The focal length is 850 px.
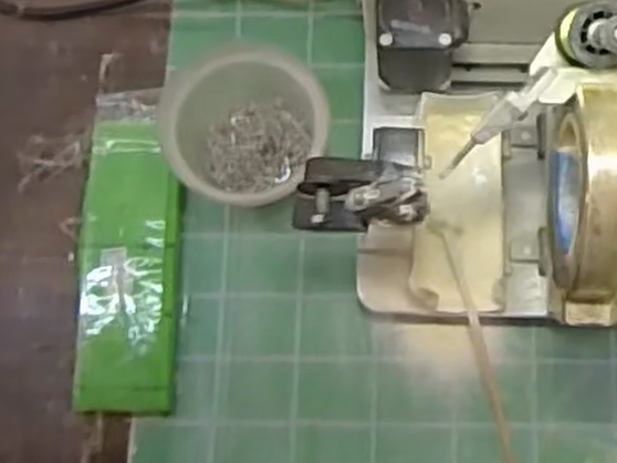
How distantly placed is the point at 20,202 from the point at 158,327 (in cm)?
12.6

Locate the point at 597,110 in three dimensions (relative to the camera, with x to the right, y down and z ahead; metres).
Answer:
(0.119, -0.050, 0.341)

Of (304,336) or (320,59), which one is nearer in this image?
(304,336)

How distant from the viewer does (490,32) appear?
539mm

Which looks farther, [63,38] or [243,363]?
[63,38]

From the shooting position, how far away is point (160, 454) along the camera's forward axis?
51.0cm

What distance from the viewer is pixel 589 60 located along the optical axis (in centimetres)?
34.9

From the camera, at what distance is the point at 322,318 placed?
52.3 centimetres

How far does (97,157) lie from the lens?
555mm

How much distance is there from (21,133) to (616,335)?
0.40 meters

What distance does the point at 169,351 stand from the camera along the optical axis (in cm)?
52.2

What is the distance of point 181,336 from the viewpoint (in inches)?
20.67

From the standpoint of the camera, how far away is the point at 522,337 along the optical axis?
0.50 meters

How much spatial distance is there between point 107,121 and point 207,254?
0.11m

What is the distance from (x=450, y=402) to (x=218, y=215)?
0.608 feet

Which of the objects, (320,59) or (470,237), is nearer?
(470,237)

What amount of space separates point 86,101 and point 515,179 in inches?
11.14

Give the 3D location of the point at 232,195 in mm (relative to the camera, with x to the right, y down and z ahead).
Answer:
(-45, -22, 528)

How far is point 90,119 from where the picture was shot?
0.57 metres

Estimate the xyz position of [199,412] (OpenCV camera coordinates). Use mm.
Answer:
(-64, 107, 514)
